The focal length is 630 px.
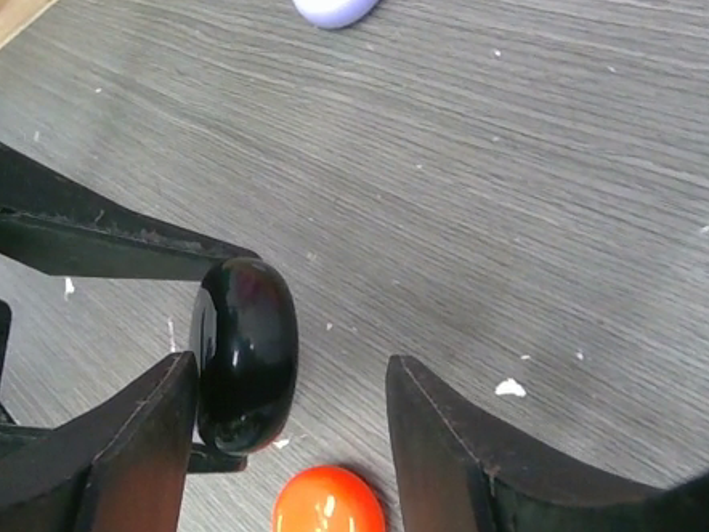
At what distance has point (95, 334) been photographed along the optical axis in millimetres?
359

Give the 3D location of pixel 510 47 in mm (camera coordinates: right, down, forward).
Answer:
(60, -85, 254)

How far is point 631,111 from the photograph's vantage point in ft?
0.75

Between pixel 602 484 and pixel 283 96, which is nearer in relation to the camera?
pixel 602 484

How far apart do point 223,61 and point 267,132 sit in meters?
0.06

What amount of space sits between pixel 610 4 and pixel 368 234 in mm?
123

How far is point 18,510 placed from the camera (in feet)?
0.17

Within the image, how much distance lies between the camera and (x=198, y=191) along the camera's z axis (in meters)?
0.33

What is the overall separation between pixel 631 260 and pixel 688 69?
0.216ft

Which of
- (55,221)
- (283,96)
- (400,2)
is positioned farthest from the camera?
(283,96)

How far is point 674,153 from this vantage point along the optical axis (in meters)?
0.22

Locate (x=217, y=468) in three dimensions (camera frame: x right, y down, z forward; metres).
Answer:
(-0.036, 0.053, 0.158)

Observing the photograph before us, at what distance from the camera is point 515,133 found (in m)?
0.25

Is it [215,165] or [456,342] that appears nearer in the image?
[456,342]

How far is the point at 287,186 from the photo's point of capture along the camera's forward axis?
0.30m

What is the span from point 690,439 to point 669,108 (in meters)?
0.11

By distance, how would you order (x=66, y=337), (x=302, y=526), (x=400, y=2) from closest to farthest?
1. (x=302, y=526)
2. (x=400, y=2)
3. (x=66, y=337)

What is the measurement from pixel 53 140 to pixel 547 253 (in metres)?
0.34

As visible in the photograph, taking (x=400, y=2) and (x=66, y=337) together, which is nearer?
(x=400, y=2)

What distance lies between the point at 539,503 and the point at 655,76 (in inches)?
8.18

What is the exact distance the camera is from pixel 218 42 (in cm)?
34.2

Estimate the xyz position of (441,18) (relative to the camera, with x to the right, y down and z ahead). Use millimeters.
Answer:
(36, -104, 272)

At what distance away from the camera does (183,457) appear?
12.3 centimetres
